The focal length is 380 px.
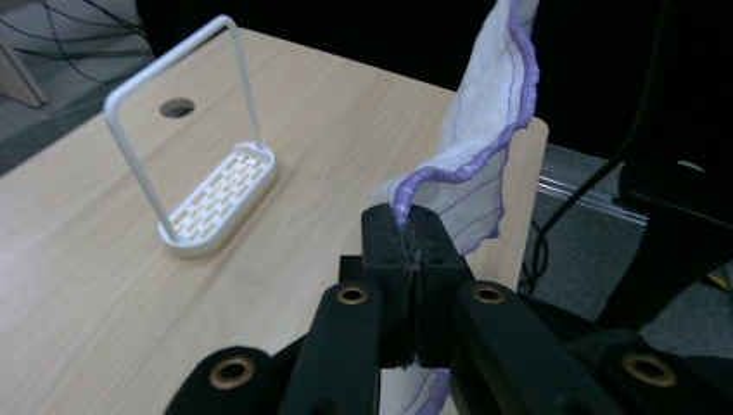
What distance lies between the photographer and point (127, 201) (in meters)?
0.434

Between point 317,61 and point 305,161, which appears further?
point 317,61

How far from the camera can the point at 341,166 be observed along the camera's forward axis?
49.7 centimetres

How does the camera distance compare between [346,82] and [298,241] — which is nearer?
[298,241]

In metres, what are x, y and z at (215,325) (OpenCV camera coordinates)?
(-0.141, 0.112, 0.351)

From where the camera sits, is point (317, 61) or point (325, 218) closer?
point (325, 218)

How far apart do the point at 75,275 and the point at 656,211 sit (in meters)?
0.624

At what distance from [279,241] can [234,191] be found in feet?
0.280

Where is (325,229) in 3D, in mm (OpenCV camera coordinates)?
(-45, 26, 432)

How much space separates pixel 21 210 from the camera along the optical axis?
16.38 inches

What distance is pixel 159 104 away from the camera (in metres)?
0.550

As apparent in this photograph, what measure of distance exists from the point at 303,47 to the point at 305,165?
299mm

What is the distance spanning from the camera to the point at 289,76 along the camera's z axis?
0.617 m

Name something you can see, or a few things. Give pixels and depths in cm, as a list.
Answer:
- rack (215,203): 42.8 cm
- cloth (483,130): 14.3 cm

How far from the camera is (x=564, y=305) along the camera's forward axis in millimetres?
1075

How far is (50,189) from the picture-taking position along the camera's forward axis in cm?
43.8

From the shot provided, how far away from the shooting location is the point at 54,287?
14.23 inches

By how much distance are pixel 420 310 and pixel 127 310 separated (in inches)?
14.62
